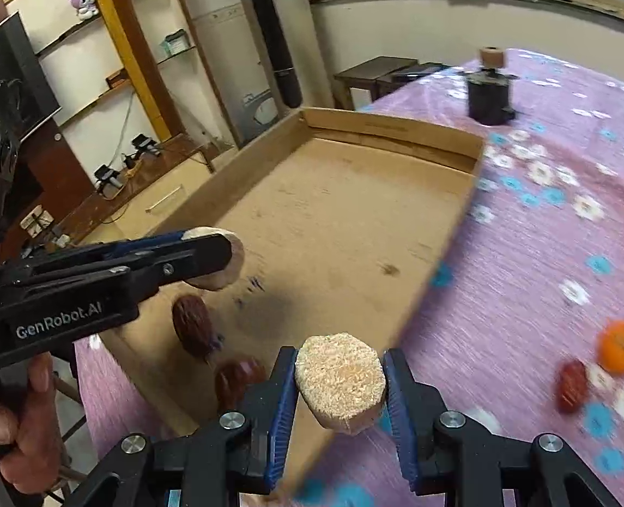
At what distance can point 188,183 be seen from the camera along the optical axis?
5.507 ft

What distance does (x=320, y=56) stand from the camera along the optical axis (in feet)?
5.839

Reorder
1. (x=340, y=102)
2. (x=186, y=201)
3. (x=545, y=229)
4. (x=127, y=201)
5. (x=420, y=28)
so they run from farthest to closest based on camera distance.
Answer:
(x=340, y=102)
(x=127, y=201)
(x=420, y=28)
(x=186, y=201)
(x=545, y=229)

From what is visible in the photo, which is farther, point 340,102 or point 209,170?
point 340,102

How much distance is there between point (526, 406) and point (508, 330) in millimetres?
50

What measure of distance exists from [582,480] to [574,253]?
0.209 m

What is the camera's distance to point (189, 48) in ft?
5.152

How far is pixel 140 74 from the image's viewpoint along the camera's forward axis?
1.519m

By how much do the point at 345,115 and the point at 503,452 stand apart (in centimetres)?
32.7

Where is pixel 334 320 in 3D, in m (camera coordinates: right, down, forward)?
(0.014, 0.042, 0.208)

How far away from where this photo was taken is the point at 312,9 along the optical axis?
67.14 inches

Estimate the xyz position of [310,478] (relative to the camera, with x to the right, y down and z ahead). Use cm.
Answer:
(-0.3, 11.7, 14.7)

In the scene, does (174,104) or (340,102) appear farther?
(340,102)

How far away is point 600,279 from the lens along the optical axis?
17.1 cm

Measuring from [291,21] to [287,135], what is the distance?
5.442 feet

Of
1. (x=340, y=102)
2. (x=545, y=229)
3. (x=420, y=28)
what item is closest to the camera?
(x=545, y=229)

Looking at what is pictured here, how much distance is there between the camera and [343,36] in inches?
66.75

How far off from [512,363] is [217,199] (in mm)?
272

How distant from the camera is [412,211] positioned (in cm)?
25.8

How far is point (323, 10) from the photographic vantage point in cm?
165.2

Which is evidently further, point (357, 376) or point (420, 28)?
point (420, 28)

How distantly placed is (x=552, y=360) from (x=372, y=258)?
0.460 feet

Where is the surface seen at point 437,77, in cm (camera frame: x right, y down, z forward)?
(18.7, -27.5, 44.0)
